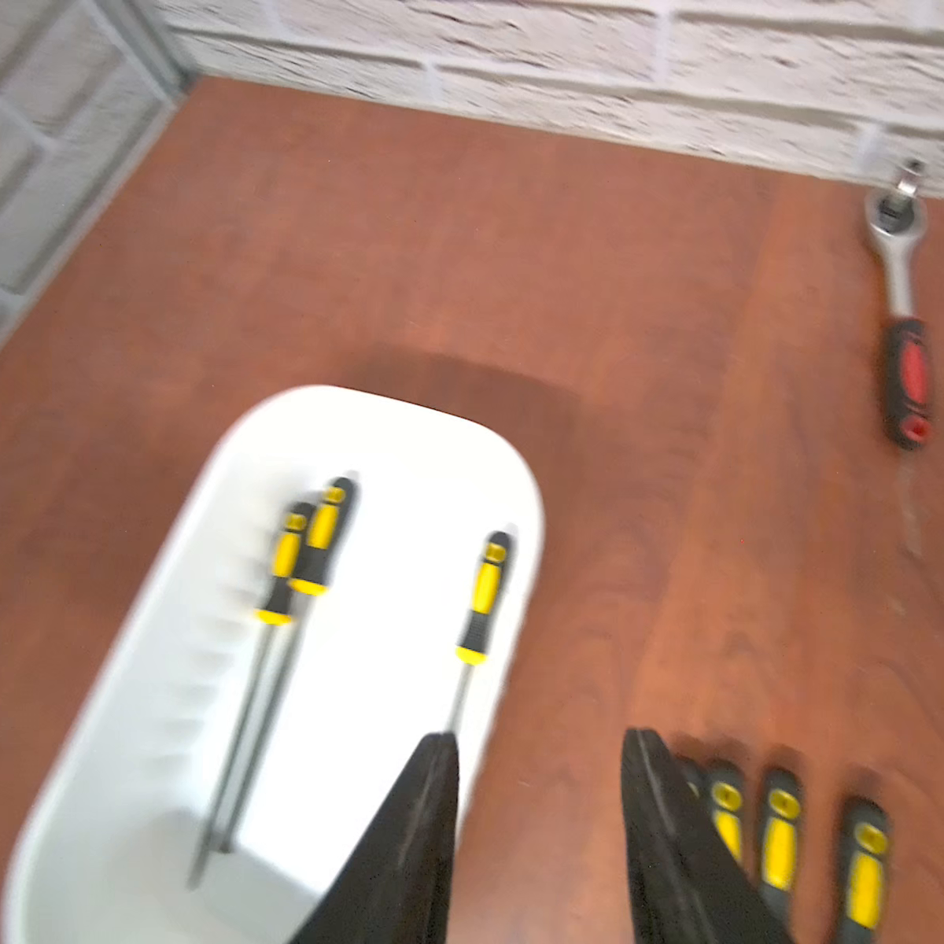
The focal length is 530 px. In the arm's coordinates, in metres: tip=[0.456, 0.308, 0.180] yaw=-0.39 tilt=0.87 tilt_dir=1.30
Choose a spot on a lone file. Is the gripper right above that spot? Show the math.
Lone file: at (476, 625)
Going straight down, the gripper lands at: (603, 730)
Gap right in the picture ≈ -0.060 m
Gap up in the picture ≈ 0.043 m
Picture right, in the arm's axes = (cos(yaw), sin(yaw)) = (cos(-0.39), sin(-0.39)) = (0.925, -0.380)
Picture up, in the arm's axes = (-sin(yaw), cos(yaw)) = (0.380, 0.925)
Move = gap right · picture right + gap up · picture up = -0.060 · (0.925, -0.380) + 0.043 · (0.380, 0.925) = (-0.039, 0.063) m
Goal = tip + move = (0.456, 0.308) + (-0.039, 0.063) = (0.417, 0.371) m
Distance to move = √((-0.039)² + 0.063²) = 0.074 m
Lined up (within 0.02 m)? 0.074 ≥ 0.02, so no
